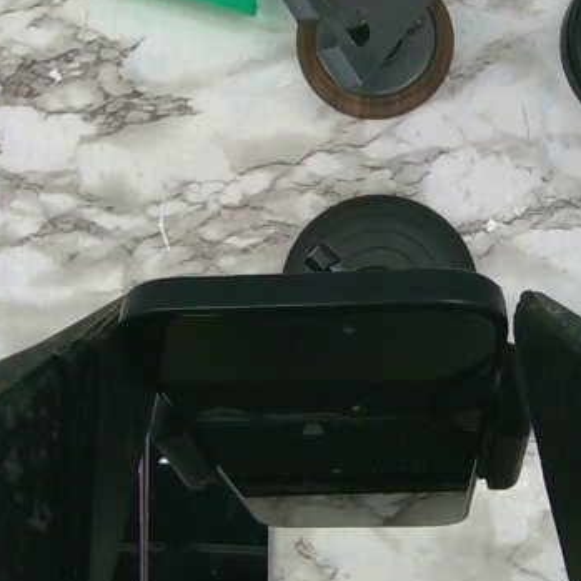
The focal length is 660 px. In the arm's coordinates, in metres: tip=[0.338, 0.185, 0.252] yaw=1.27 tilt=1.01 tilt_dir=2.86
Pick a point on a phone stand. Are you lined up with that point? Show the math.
Phone stand: at (368, 12)
Where the gripper would land if it went straight down: (335, 310)
Gap right in the picture: about 0.006 m
Gap up in the picture: about 0.144 m
Picture right, in the arm's axes = (cos(yaw), sin(yaw)) = (cos(1.27), sin(1.27)) = (0.296, 0.955)
Picture up, in the arm's axes = (-sin(yaw), cos(yaw)) = (-0.955, 0.296)
Move = gap right * picture right + gap up * picture up = 0.006 * (0.296, 0.955) + 0.144 * (-0.955, 0.296) = (-0.136, 0.048) m
Goal = tip + move = (0.338, 0.185) + (-0.136, 0.048) = (0.202, 0.233) m
Length of the move = sqrt((-0.136)^2 + 0.048^2) = 0.144 m
Lined up (within 0.02 m)? 0.144 >= 0.02, so no
